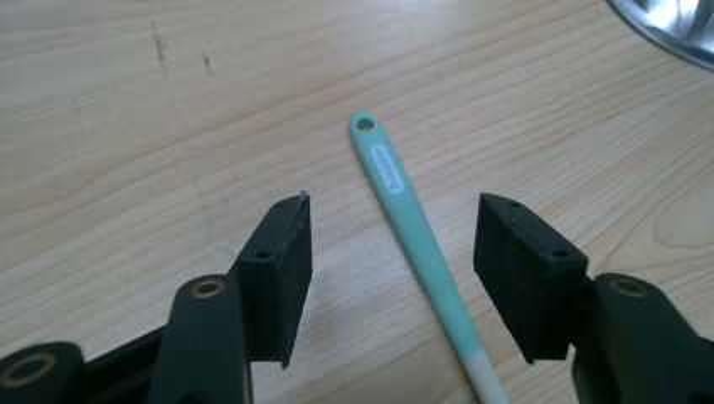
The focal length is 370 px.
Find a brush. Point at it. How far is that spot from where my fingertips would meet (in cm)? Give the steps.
Where the fingertips would meet: at (390, 223), depth ≈ 11.2 cm
Brush: at (410, 221), depth ≈ 14.2 cm
Forward = object depth - fingertip depth = 14.2 - 11.2 = 3.0 cm
Right of the fingertips ≈ 1.0 cm
Down from the fingertips ≈ 0.1 cm
Total distance = √(forward² + right² + down²) = √(3.0² + 1.0² + 0.1²) = 3.2 cm
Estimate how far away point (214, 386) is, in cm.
4.6
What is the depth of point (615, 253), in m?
0.145
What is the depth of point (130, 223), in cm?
14.6
